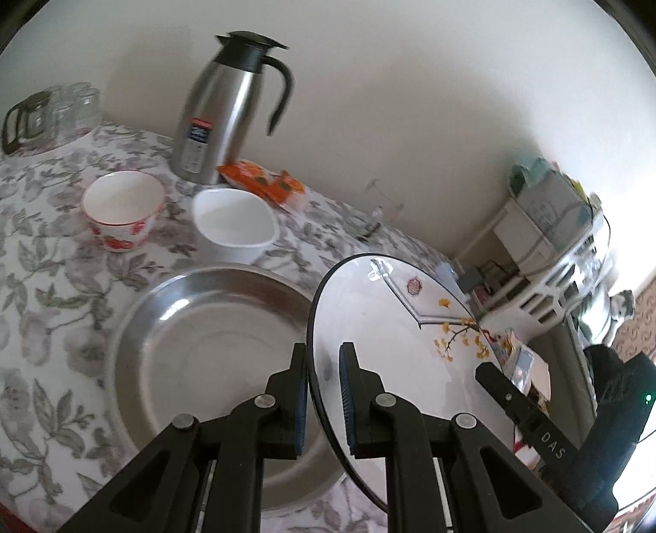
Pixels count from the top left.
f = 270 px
Prompt: Okay, the spot at pixel (453, 85) versus the spot at pixel (340, 364): which one's closer to the camera?
Response: spot at pixel (340, 364)

Prompt: What's the distance from my viewpoint to the spot at pixel (234, 434) (millimetres)?
Response: 57

Prompt: What is the distance between the camera and the spot at pixel (179, 231) (millimetres)?
Response: 323

Prompt: Does the camera see the spot at pixel (331, 487) from a shorter distance than the spot at pixel (536, 234)? (yes/no)
Response: Yes

Prompt: Can you estimate how far the spot at pixel (453, 85) is from the spot at pixel (389, 115) (millimetres)?
Response: 182

Prompt: Estimate depth: the spot at pixel (389, 115). I need it in millimetres.
Response: 512

